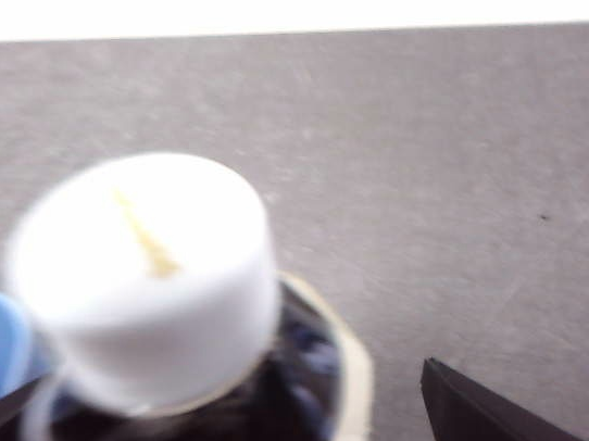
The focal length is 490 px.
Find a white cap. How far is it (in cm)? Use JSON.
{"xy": [140, 265], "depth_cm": 7.0}
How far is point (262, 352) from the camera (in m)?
0.081
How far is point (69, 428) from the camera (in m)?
0.082
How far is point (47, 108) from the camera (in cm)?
50.2
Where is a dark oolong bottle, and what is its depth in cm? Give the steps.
Location: (209, 393)
Endpoints: (46, 337), (353, 337)
Size in pixels = 353 − 46 = 307 px
Actual size ≈ 5.0 cm
Depth = focal length × actual size / size in pixels = 490 × 5.0 / 307 = 8.0 cm
